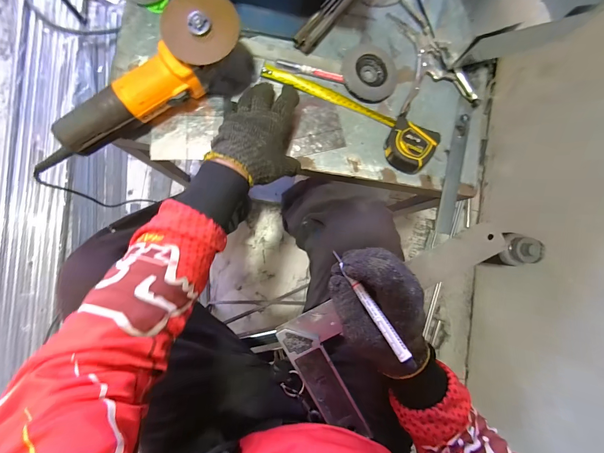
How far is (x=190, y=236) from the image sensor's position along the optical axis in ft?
0.933

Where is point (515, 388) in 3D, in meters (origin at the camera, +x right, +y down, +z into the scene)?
(0.597, 0.455, 0.778)

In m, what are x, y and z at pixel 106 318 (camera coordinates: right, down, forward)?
(-0.162, 0.076, 0.231)

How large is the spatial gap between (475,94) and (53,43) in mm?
1278

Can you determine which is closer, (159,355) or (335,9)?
(159,355)

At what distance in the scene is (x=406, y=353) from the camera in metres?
0.244

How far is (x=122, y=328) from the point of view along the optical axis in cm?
23.5

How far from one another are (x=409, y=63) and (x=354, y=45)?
0.097m

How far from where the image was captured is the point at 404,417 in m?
0.313

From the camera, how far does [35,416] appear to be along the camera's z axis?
0.607 ft

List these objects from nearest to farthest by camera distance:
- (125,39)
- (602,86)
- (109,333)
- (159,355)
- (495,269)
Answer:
(109,333)
(159,355)
(125,39)
(602,86)
(495,269)

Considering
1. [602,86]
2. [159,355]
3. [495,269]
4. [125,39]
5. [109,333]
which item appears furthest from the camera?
[495,269]

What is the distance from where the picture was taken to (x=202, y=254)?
0.296 meters

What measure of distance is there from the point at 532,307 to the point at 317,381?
2.365ft

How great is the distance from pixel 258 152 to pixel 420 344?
0.288 m

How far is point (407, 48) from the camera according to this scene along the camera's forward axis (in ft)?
1.531

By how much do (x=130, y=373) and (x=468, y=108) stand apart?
1.887 ft

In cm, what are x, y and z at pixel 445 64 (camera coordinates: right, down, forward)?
(23.6, -26.7, 45.9)

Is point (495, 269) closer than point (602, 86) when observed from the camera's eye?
No

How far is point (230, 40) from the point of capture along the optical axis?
362 millimetres

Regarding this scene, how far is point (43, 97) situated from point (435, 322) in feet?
5.095

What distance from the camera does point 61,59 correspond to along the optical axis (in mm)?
940

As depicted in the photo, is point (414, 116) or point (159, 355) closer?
point (159, 355)
